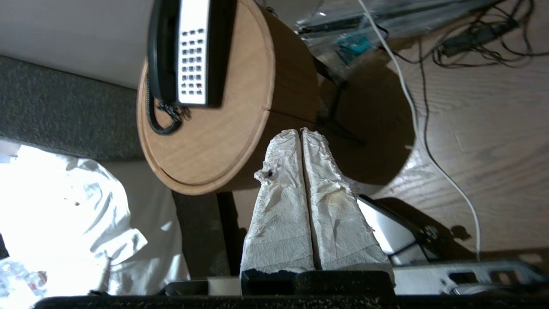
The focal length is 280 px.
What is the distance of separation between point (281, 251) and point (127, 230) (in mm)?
900

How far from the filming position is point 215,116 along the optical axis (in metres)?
0.514

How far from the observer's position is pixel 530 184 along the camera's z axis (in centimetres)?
65.4

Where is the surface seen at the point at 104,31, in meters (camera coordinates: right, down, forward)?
(-0.450, -0.327, 0.722)

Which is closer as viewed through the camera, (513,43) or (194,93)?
(194,93)

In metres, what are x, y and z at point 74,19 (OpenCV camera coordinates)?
(-0.491, -0.331, 0.671)

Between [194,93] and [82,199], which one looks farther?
[82,199]

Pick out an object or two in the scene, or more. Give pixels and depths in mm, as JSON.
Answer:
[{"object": "handset", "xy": [156, 52], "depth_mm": 506}]

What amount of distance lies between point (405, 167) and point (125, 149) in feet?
2.923

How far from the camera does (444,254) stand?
60.7cm

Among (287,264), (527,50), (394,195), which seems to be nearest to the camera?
(287,264)

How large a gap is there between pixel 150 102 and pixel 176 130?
0.352 ft

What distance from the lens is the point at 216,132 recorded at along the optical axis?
514mm

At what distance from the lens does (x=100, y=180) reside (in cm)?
82.1

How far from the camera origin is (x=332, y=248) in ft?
0.243

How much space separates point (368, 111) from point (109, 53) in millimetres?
826

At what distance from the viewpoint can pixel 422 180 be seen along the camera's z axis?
80.0cm

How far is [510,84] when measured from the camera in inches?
26.34
